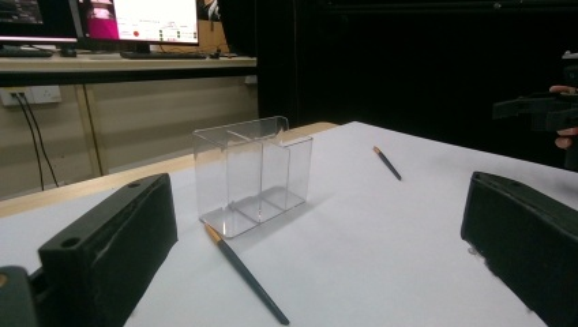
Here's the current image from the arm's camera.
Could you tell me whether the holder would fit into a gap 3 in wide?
No

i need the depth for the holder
11.6 in

